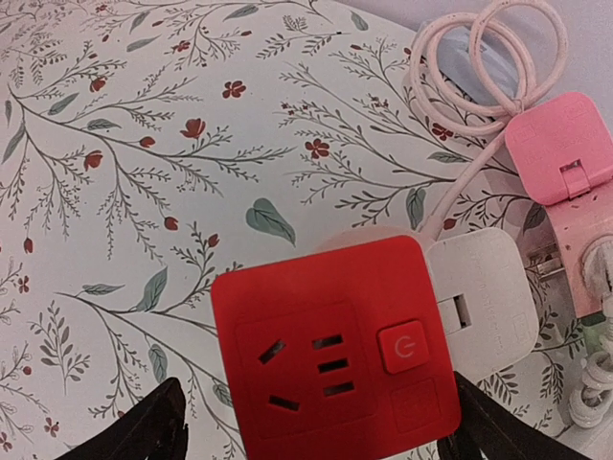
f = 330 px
How far away from the viewer does the spot at (419,18) sit? Roughly is fine.
roughly 23 cm
Of the spot at (526,129) and the spot at (397,249), which has the smaller depth?
the spot at (397,249)
Could you estimate how far the spot at (295,384) is from the camera? Roughly is fine.
roughly 8 cm
Which is nearest the camera out of the spot at (328,360) and the spot at (211,370)?
the spot at (328,360)
Find the distance between the spot at (317,142) and the camera. Roughly is fine.
roughly 20 cm
